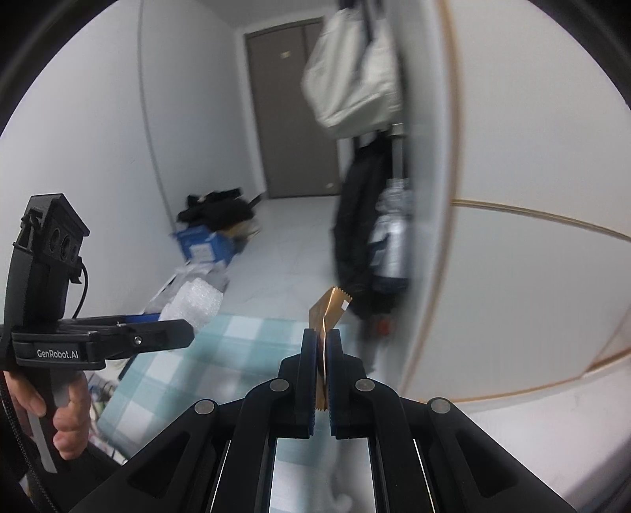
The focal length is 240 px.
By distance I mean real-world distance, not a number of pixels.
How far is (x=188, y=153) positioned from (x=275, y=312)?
1.19 meters

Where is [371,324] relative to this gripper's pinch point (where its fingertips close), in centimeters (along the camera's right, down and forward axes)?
(19.3, 16.9, 81.3)

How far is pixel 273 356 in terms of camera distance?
0.40 metres

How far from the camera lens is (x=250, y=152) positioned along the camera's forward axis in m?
2.12

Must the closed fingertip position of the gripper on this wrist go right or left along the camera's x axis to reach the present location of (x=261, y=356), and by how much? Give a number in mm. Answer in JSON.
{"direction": "left", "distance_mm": 110}

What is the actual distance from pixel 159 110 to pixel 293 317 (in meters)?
1.40

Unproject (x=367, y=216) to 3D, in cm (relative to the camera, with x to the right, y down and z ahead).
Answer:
(8.6, -11.0, 45.5)

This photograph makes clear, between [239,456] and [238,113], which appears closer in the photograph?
[239,456]

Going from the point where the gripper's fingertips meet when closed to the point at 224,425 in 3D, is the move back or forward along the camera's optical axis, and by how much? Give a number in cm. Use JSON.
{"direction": "back", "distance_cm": 6.9}

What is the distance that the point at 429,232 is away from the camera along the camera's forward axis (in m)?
0.29

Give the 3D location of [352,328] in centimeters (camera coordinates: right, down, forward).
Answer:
(11.9, 21.9, 94.7)

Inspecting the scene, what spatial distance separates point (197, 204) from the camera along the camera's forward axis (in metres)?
1.23

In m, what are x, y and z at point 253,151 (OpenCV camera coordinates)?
(-0.693, -1.218, 2.131)

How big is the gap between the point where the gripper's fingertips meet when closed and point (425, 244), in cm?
23.9

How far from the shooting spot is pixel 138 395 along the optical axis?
0.32m

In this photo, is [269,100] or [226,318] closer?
[226,318]

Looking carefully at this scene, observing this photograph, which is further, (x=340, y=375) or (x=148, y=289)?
(x=148, y=289)

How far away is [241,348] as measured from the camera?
0.42 metres

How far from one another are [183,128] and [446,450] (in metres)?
1.76

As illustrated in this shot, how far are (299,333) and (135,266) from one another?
41.45 inches

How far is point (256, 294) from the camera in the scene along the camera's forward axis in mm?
1182

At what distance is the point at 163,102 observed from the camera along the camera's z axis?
0.92 meters

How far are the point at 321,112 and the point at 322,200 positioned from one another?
1.93m

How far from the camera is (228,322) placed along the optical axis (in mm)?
471

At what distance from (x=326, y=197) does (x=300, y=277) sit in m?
1.34

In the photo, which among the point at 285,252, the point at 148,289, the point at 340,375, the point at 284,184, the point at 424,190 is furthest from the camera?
the point at 284,184

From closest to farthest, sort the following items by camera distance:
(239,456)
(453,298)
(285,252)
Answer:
(239,456) → (453,298) → (285,252)
